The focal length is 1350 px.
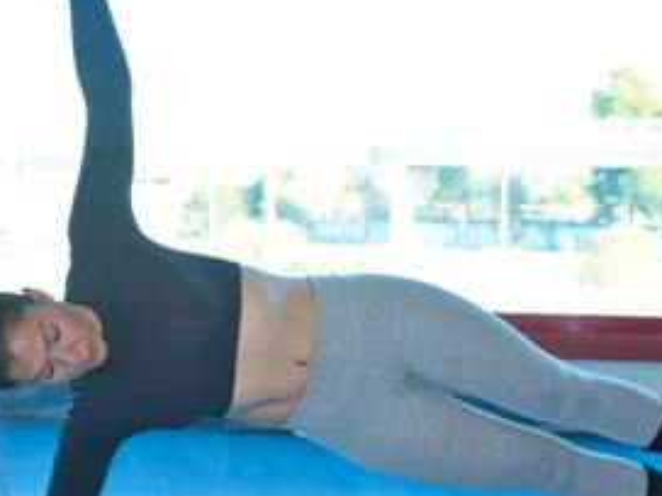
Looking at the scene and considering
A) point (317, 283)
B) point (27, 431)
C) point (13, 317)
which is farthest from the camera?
point (27, 431)

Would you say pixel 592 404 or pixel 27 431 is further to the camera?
pixel 27 431

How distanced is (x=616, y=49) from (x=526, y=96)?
0.34 m

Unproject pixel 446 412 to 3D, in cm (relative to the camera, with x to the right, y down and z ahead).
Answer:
(22, 31, 258)

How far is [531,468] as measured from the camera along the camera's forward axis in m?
2.66

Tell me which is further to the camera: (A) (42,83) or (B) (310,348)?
(A) (42,83)

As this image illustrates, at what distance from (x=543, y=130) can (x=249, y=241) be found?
3.54 ft

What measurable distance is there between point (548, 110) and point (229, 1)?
113cm

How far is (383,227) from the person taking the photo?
4.64 metres

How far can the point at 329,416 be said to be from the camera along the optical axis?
2.50 meters

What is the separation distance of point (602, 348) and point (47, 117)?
78.8 inches

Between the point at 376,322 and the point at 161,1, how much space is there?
2285 millimetres

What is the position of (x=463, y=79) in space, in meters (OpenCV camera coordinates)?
(0.45, -0.57, 4.57)

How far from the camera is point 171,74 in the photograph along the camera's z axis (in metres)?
4.54

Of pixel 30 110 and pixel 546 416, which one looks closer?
pixel 546 416

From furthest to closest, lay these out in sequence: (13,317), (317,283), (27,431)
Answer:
(27,431), (317,283), (13,317)

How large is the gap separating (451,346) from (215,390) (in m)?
0.47

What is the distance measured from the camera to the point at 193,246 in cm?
467

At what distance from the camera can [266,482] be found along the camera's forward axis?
11.7 feet

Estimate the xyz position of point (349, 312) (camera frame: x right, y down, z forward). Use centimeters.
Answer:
(3, 12, 251)

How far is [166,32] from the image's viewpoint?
450cm

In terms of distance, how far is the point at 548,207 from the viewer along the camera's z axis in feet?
15.1

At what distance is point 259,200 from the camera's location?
15.3 feet
